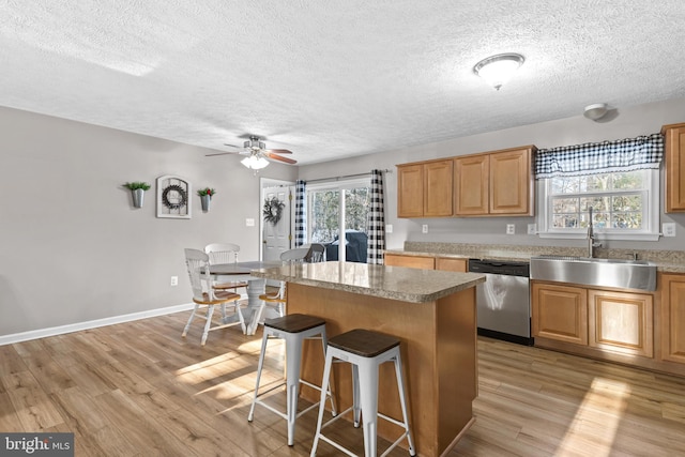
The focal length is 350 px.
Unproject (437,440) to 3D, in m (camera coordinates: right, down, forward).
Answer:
(0.47, 1.06, 1.76)

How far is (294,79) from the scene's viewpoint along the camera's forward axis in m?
2.82

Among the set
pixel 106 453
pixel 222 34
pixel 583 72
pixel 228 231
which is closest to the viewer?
pixel 106 453

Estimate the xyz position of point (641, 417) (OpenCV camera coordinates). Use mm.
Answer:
(1863, 1180, 2186)

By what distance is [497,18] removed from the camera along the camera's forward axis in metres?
2.01

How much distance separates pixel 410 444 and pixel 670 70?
3.22 metres

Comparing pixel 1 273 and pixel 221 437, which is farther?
pixel 1 273

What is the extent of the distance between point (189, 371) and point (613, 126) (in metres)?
4.54

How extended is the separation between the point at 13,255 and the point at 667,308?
598 centimetres

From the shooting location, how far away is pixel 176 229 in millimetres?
4781

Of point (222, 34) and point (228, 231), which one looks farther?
point (228, 231)

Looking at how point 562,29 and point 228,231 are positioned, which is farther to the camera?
point 228,231

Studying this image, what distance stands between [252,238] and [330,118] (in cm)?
270

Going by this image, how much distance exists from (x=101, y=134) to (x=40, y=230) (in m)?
1.25

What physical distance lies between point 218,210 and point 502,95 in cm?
402

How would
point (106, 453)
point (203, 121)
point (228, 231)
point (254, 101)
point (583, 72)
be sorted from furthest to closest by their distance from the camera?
1. point (228, 231)
2. point (203, 121)
3. point (254, 101)
4. point (583, 72)
5. point (106, 453)

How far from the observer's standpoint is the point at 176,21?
2049 mm

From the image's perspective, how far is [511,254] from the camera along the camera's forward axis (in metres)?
4.07

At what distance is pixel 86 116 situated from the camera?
12.3ft

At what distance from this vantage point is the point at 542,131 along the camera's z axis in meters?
3.91

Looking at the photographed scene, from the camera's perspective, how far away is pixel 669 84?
9.43 feet

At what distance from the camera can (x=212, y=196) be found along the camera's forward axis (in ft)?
17.0

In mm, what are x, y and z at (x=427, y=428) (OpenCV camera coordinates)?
(433, 1019, 1786)
